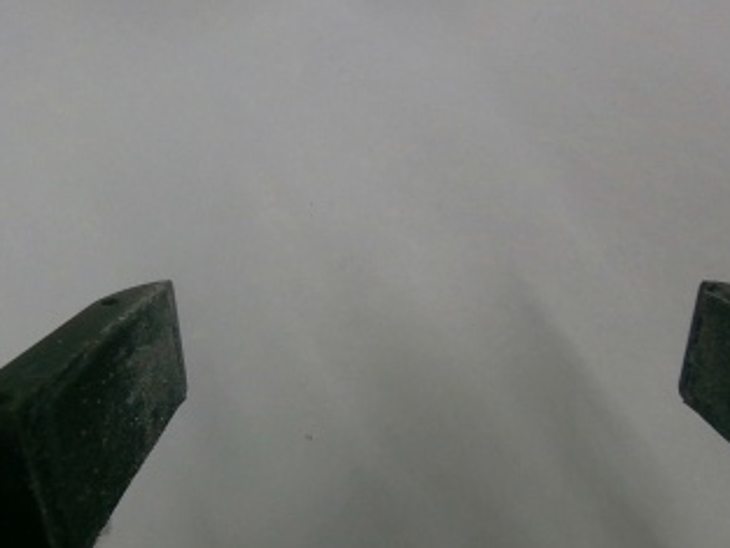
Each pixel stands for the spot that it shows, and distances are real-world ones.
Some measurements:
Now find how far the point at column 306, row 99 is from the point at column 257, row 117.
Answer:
approx 1.6 centimetres
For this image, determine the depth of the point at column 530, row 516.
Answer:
Estimated at 12.0 centimetres.
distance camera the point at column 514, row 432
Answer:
Close to 12.5 centimetres.
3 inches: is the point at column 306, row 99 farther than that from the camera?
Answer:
Yes.
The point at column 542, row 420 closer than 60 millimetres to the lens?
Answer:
No.
